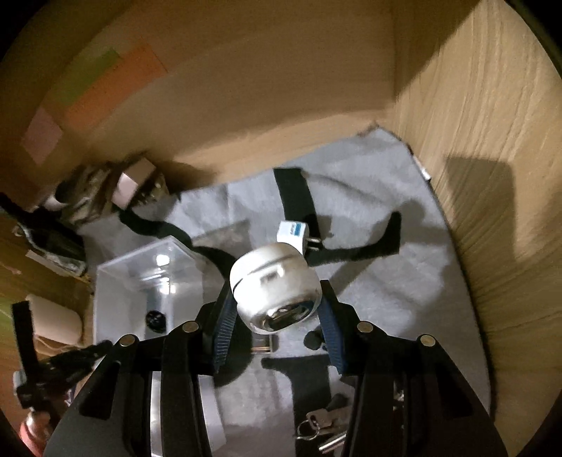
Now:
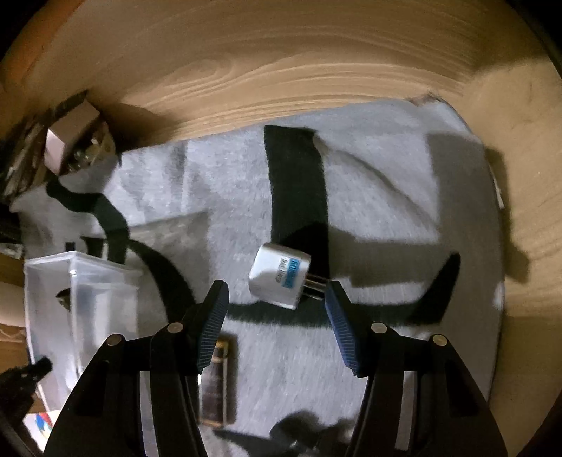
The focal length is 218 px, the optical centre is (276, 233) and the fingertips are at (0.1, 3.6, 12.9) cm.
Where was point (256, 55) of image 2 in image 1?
[260, 127]
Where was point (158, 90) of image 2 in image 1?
[199, 152]
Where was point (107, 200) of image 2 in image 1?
[171, 224]
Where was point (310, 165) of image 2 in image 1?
[300, 185]
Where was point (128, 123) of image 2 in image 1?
[178, 175]
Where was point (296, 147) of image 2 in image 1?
[291, 177]
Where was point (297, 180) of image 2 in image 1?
[295, 194]
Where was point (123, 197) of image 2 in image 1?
[185, 221]
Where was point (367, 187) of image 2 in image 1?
[334, 190]
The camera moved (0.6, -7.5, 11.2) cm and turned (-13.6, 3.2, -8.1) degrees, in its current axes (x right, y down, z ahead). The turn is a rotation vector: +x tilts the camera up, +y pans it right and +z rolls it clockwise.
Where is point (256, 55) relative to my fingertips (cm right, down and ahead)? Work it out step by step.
Match in image 1: (260, 127)
Lens distortion: too large to triangulate
Depth by eye ≈ 14.6 cm
Right of the camera ≈ -1.8 cm
Down from the camera ≈ -15.9 cm
Offset = (right, down, depth) − fingertips = (-1.8, -15.9, 14.6) − (0.1, 3.6, 12.9) = (-1.9, -19.5, 1.7) cm
Between the fingers? no
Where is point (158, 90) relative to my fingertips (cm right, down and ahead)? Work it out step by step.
Match in image 1: (199, 152)
Lens distortion: too large to triangulate
Depth by eye ≈ 17.0 cm
Right of the camera ≈ -12.6 cm
Down from the camera ≈ -15.2 cm
Offset = (right, down, depth) − fingertips = (-12.6, -15.2, 17.0) − (0.1, 3.6, 12.9) = (-12.7, -18.8, 4.1) cm
Between the fingers? no
